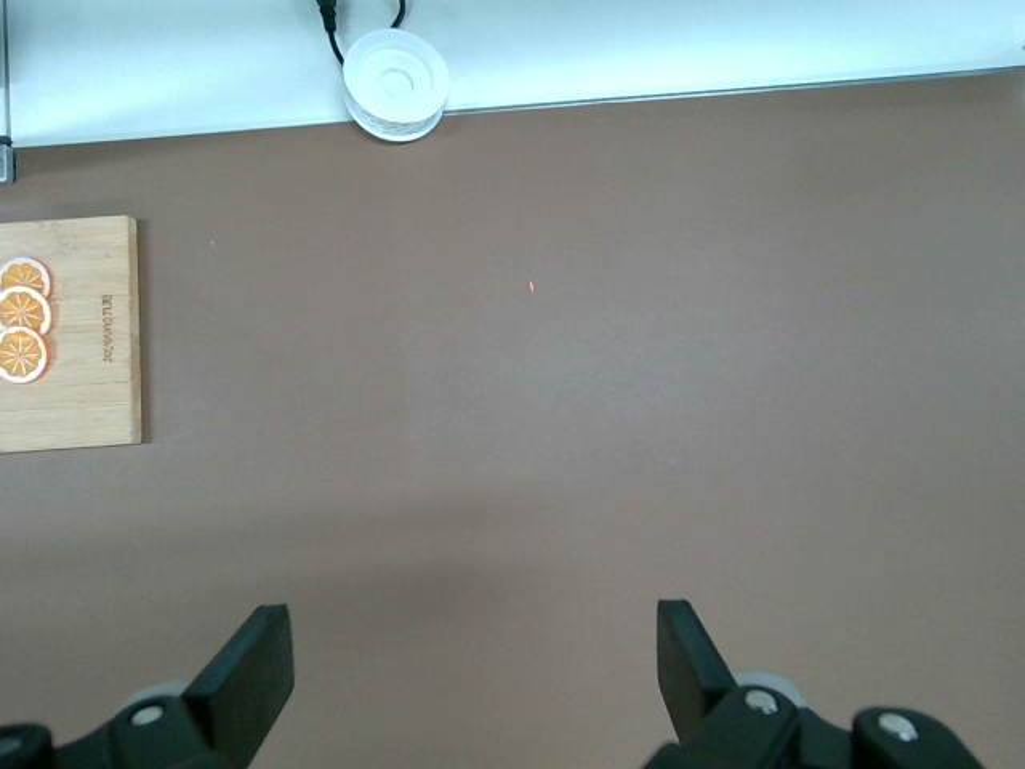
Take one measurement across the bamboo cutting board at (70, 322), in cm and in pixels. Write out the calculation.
Physical span ~ 23.5 cm
Opposite edges: (70, 220), (70, 447)
Apparent span = 447 - 220 = 227 px
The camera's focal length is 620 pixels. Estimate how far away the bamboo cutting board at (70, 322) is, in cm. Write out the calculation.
Depth = focal length * physical span / apparent span = 620 * 23.5 / 227 = 64.2 cm
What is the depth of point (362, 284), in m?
0.648
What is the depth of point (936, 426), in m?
0.634
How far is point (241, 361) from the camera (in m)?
0.643
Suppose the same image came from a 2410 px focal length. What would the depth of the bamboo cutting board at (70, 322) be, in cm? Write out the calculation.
Depth = focal length * physical span / apparent span = 2410 * 23.5 / 227 = 249.5 cm
